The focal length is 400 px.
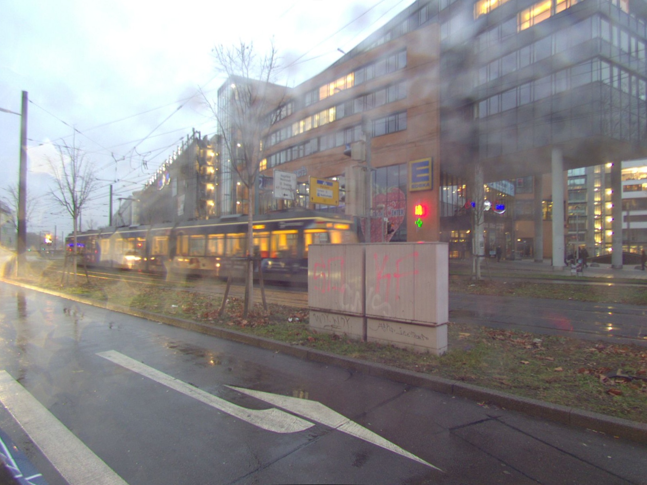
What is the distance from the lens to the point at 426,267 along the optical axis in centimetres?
534

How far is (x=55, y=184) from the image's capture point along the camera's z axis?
53.0 feet

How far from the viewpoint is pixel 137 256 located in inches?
1096

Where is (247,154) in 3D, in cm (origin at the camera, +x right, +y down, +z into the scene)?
(-157, -177, 832)

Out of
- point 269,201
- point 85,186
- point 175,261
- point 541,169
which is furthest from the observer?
point 269,201

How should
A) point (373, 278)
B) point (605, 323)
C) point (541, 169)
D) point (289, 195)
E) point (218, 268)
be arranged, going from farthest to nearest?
point (541, 169)
point (289, 195)
point (218, 268)
point (605, 323)
point (373, 278)

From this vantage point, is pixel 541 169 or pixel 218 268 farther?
pixel 541 169

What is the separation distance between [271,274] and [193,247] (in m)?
6.92

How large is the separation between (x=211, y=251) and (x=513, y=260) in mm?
34872

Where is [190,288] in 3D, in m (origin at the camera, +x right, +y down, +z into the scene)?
(-5.79, 1.96, 17.54)

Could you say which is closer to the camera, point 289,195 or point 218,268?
point 218,268

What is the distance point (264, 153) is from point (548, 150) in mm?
33464

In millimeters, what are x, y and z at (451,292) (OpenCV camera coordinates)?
(1717, 657, 5458)

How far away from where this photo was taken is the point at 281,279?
17.8m

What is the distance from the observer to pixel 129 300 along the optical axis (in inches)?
444

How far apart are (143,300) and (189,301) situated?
1232 mm

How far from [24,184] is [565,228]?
121 ft

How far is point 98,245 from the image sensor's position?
33.5m

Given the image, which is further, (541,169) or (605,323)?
(541,169)

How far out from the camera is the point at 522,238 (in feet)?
215

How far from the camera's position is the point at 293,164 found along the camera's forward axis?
54.9 m

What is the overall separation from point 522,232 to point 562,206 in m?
35.6

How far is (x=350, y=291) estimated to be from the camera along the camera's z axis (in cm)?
616
